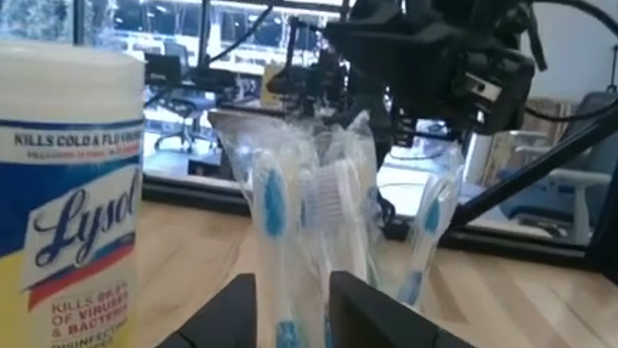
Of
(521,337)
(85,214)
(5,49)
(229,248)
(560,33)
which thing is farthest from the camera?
(560,33)

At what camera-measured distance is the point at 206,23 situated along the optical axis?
449.4 cm

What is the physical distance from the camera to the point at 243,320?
77mm

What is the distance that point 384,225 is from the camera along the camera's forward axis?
2.231ft

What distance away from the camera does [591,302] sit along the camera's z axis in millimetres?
569

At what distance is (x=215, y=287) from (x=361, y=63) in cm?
25.7

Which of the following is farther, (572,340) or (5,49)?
(572,340)

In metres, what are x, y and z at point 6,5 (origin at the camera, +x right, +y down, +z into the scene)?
(-3.152, -1.771, 4.597)

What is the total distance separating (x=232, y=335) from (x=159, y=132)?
14.487ft

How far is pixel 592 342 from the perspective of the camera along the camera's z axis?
18.44 inches

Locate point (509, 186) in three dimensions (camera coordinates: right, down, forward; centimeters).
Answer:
(27.2, 1.9, 66.9)

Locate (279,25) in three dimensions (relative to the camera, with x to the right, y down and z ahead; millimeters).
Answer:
(-287, -1373, 4397)

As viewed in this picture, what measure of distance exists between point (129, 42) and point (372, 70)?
4.758 metres

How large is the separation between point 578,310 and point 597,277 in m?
0.146

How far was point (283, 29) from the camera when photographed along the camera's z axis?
4.387 meters

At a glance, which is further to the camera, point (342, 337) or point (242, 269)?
point (242, 269)

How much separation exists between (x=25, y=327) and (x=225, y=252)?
0.329 metres

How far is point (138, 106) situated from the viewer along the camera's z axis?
244 mm

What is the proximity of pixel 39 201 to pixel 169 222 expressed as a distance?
1.352 feet

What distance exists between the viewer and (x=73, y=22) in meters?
4.583

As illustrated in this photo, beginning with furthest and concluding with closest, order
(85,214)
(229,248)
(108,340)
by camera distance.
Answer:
(229,248), (108,340), (85,214)

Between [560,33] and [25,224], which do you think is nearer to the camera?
[25,224]

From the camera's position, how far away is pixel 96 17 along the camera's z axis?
455.8 centimetres
